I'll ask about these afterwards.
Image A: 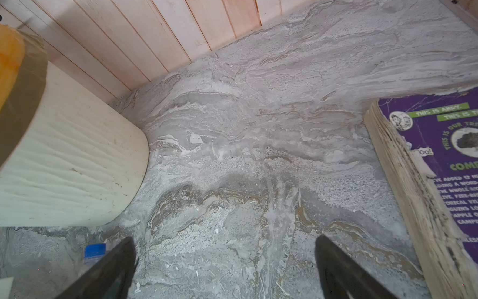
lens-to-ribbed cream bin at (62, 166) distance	9.0 inches
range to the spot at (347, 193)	9.1 inches
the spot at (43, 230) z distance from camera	16.3 inches
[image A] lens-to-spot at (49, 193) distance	8.9 inches
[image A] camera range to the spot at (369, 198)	8.8 inches
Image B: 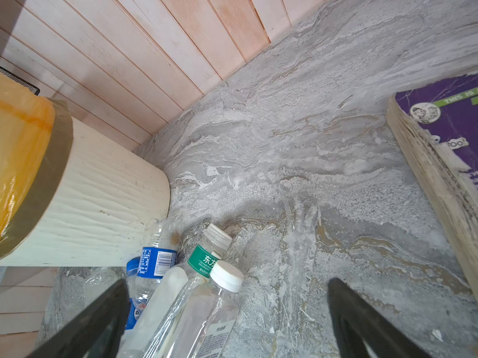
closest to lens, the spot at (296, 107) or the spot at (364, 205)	the spot at (364, 205)
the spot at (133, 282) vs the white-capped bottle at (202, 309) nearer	the white-capped bottle at (202, 309)
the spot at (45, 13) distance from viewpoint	14.1 inches
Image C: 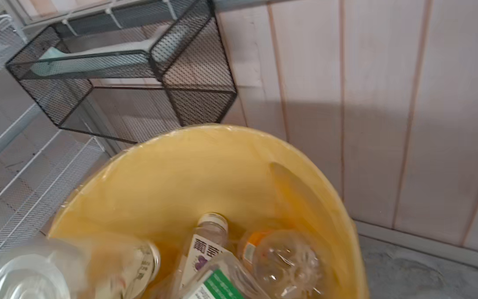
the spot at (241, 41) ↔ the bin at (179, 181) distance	7.8 inches
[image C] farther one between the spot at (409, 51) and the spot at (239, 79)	the spot at (239, 79)
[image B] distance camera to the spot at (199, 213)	14.2 inches
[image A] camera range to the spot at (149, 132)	16.0 inches
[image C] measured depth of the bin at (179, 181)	13.3 inches
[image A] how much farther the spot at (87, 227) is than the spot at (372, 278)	11.5 inches
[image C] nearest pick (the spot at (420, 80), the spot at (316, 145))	the spot at (420, 80)
